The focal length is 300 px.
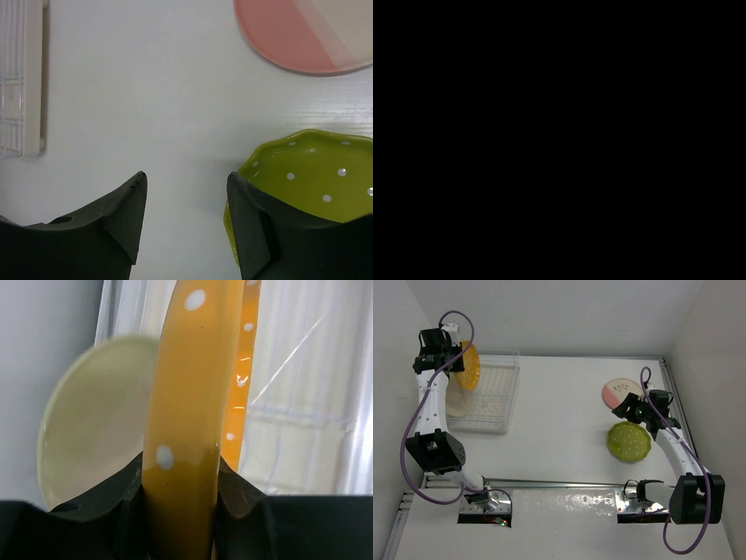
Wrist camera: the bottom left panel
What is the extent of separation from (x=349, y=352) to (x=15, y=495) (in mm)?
501

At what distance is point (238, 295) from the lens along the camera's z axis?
0.289 ft

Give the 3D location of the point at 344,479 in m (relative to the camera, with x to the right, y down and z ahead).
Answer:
(0.215, 0.080, 0.401)

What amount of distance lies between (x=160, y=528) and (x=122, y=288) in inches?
17.20

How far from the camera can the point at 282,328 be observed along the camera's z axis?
0.404 meters

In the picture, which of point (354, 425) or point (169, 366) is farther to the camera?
point (354, 425)

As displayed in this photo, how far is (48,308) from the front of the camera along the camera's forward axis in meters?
0.446

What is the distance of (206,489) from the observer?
8.9cm

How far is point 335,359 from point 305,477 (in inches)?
6.54

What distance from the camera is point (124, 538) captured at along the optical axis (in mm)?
80

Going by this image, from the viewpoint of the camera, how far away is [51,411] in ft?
0.754

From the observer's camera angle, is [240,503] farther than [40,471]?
No

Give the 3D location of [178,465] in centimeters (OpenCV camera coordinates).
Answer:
(-0.2, 1.3, 8.8)

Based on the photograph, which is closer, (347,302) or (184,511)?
(184,511)

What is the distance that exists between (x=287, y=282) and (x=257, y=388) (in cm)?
15.2

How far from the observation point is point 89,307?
0.517 metres

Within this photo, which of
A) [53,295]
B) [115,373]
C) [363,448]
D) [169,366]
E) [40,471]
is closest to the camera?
[169,366]

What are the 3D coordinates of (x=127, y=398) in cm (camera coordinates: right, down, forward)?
(-5.9, -2.2, 30.0)

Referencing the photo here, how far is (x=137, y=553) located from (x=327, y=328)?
404 mm

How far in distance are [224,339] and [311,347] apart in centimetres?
35.9

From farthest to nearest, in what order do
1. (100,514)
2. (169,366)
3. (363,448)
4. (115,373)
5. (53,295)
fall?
1. (53,295)
2. (363,448)
3. (115,373)
4. (169,366)
5. (100,514)

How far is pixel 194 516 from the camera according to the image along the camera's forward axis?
89 millimetres

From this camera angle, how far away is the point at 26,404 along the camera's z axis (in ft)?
1.375
